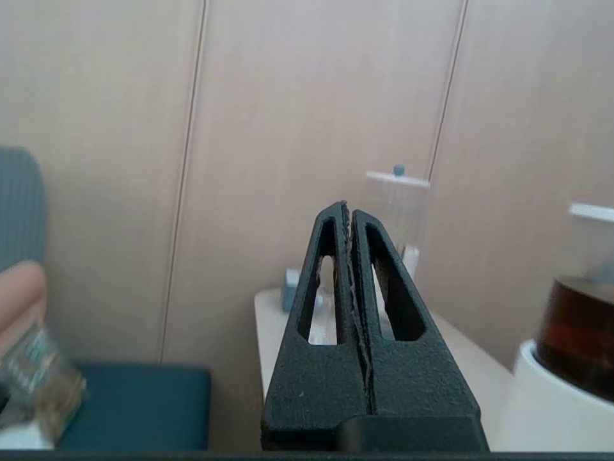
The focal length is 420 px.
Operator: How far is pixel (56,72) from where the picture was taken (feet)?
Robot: ~3.8 ft
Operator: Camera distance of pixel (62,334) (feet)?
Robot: ~4.5 ft
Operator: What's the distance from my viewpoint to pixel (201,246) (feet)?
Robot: ~4.6 ft
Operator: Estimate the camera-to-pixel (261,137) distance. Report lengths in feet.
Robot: ~4.4 ft
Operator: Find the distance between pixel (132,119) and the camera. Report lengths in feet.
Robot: ~4.1 ft
